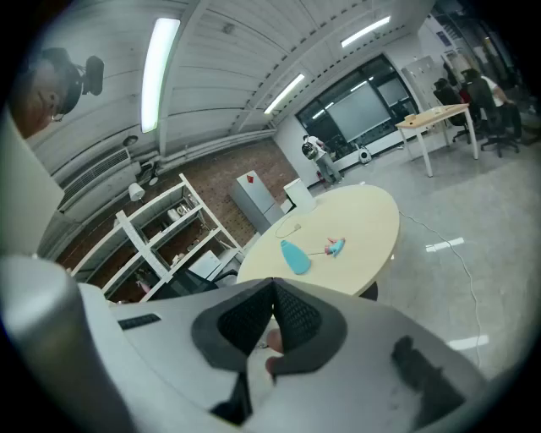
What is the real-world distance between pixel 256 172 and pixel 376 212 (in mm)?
3523

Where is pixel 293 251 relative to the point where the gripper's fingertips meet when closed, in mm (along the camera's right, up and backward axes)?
(82, -77, -355)

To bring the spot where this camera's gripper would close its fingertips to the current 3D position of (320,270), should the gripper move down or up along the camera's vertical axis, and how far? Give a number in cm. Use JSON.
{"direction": "down", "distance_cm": 14.6}

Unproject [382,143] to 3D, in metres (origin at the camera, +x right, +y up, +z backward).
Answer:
(3.433, 2.315, -2.959)

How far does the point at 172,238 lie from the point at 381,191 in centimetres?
274.4

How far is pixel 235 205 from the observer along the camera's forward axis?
2914 millimetres

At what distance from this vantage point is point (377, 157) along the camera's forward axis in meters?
3.11

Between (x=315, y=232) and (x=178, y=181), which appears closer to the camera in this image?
(x=315, y=232)

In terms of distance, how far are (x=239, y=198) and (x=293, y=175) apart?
2.92 m

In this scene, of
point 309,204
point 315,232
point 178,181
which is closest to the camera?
point 315,232

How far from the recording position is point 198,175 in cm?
249.4

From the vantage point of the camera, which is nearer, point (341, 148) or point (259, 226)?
point (259, 226)

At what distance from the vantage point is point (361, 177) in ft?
9.25

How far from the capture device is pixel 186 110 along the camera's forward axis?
1.53m

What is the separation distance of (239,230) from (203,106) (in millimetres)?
2611

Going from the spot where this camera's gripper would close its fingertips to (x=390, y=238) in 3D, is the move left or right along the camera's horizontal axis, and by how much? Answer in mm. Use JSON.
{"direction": "right", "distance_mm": 397}

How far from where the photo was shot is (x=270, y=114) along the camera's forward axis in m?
3.67

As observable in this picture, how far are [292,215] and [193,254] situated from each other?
1.99 meters

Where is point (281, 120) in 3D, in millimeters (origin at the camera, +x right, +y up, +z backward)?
(312, 3635, -4151)

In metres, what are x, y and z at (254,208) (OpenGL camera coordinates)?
(-0.406, 0.169, -2.610)

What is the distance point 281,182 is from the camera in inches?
167.10

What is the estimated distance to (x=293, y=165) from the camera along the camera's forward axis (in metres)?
5.00

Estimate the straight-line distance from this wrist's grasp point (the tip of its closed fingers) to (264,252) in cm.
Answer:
79.4

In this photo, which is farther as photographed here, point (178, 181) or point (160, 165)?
point (178, 181)

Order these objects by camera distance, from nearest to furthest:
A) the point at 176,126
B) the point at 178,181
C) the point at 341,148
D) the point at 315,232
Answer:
the point at 315,232, the point at 176,126, the point at 178,181, the point at 341,148

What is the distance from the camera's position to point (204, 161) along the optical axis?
266.5cm

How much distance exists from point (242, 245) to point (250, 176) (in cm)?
152.3
